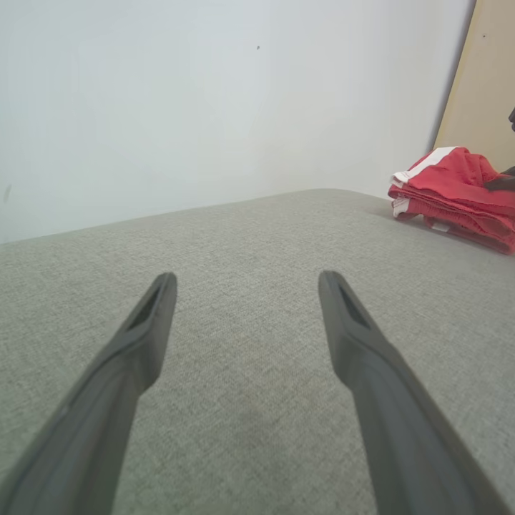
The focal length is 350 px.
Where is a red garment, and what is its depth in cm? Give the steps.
Position in the image: (438, 192)
Opposite edges: (463, 237), (487, 161)
Apparent size = √((487 − 463)² + (237 − 161)²) = 80 px
True size ≈ 9.1 cm
Distance from the camera = focal length × true size ÷ apparent size = 350 × 9.1 ÷ 80 = 39.8 cm
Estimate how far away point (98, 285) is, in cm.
20.4
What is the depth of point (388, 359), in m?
0.073
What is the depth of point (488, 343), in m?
0.206
